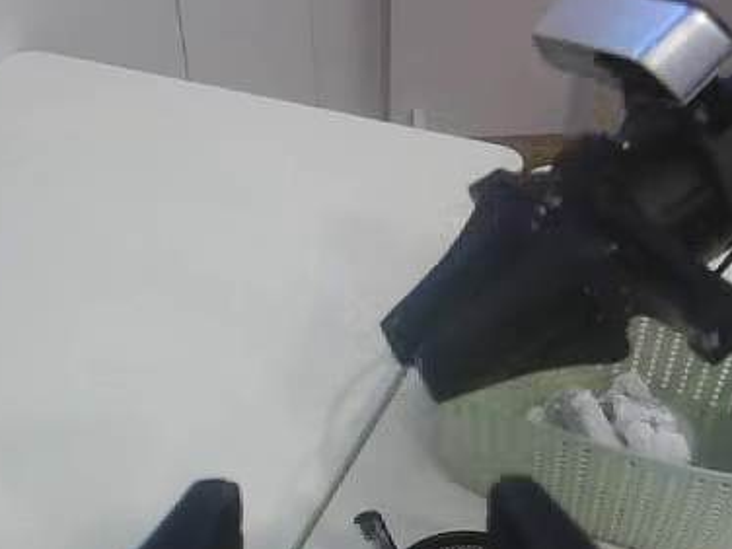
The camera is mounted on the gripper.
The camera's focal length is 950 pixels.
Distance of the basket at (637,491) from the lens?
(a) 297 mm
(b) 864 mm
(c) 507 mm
c
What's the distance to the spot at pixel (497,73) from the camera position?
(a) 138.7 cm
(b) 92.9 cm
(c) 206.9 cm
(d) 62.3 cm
c
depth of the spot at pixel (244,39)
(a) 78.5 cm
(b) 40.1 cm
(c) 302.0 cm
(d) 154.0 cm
d
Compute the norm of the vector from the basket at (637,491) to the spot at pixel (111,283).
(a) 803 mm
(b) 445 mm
b
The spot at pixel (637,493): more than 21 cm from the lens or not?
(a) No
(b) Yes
b
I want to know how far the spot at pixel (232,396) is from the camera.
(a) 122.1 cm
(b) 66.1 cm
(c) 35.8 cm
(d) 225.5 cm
b
